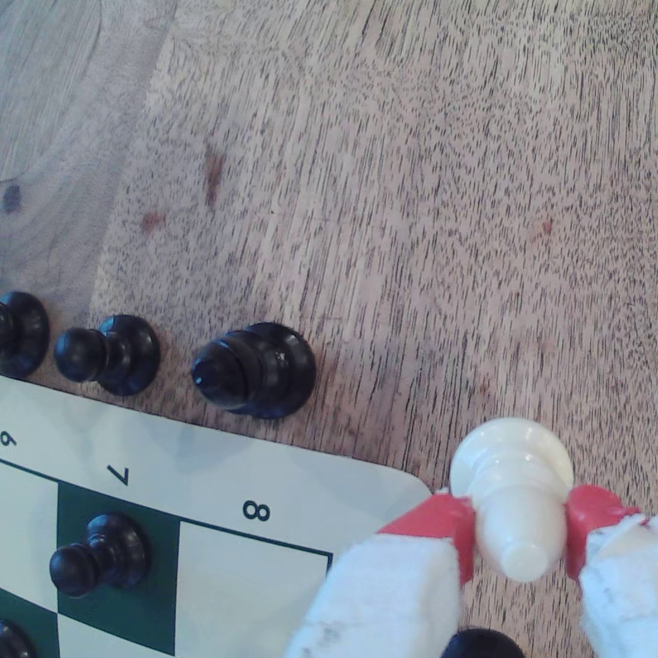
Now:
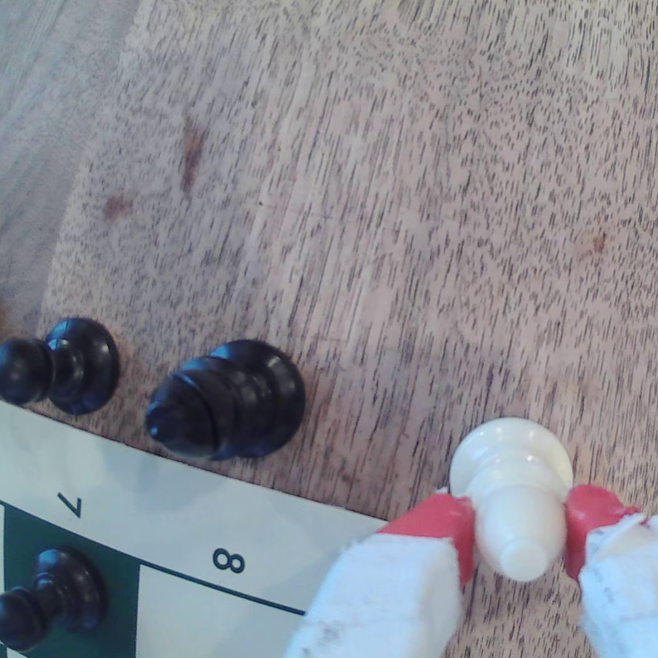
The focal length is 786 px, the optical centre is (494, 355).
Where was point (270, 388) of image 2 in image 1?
[287, 360]
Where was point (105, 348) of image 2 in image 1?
[148, 338]
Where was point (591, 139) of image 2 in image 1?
[536, 143]
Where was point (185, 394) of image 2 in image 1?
[221, 352]
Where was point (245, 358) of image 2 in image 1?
[266, 334]
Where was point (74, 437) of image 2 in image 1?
[122, 414]
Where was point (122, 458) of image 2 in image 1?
[164, 429]
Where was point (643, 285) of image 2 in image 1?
[586, 259]
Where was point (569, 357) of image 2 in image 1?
[528, 321]
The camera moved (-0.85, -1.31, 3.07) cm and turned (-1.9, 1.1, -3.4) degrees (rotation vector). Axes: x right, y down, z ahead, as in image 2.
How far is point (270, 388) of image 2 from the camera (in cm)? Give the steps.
Match in image 1: (287, 360)
Lens distortion: too large to triangulate
Estimated depth ≈ 12.7 cm
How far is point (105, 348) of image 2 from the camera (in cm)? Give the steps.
Match in image 1: (148, 338)
Lens distortion: too large to triangulate
Estimated depth ≈ 13.1 cm
